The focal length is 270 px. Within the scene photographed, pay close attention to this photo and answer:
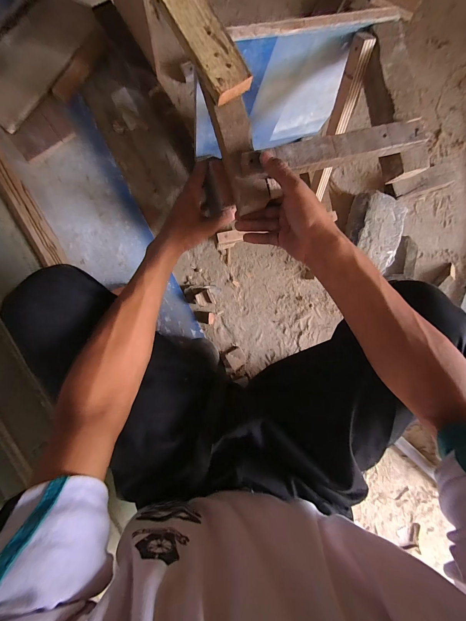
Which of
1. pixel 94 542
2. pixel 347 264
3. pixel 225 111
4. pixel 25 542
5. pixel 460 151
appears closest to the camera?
pixel 25 542

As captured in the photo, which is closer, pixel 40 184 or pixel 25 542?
pixel 25 542

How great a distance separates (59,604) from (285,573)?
156 mm

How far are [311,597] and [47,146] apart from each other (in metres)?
0.878

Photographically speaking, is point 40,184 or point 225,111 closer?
point 225,111

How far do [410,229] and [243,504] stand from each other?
0.765m

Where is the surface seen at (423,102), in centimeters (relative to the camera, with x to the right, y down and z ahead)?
(50.1, -54.9, 70.1)

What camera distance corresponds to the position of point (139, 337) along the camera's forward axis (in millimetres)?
333

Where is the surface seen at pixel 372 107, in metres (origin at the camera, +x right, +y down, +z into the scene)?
(0.199, -0.288, 0.378)

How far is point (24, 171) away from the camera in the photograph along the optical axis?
1.995 ft

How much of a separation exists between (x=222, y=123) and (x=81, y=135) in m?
0.498

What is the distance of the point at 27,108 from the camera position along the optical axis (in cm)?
60.7

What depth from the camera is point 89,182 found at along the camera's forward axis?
0.636 m

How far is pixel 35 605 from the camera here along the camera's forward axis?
153 millimetres

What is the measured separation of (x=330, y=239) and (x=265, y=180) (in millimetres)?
119

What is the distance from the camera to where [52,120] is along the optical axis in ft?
2.044

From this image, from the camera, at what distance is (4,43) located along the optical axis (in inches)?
22.61

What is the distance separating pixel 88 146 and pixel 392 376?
784 millimetres

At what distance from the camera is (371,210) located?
63.0 centimetres

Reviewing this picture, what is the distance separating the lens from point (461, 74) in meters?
0.698

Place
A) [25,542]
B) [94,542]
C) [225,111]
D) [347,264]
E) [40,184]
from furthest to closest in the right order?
1. [40,184]
2. [225,111]
3. [347,264]
4. [94,542]
5. [25,542]

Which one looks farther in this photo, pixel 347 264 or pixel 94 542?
pixel 347 264

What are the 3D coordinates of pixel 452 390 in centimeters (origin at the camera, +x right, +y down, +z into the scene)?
(22.5, 8.2, 27.2)
